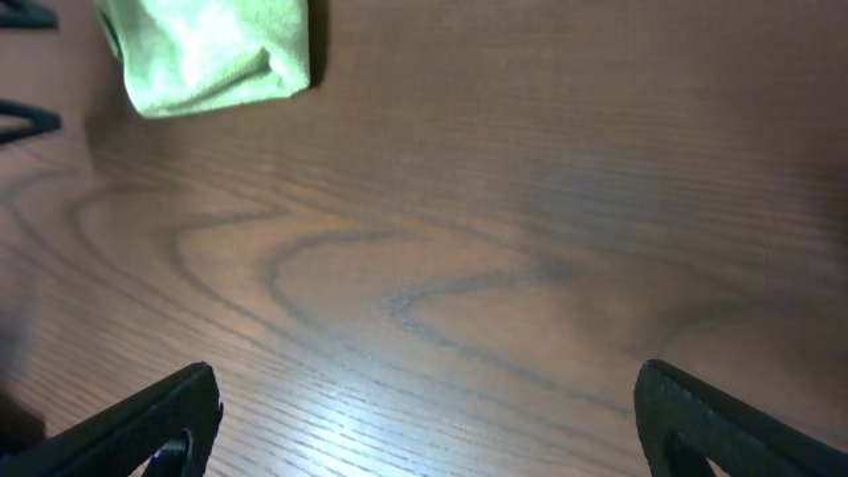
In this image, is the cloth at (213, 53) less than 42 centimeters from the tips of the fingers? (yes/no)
Yes

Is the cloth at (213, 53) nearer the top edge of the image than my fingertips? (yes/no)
Yes

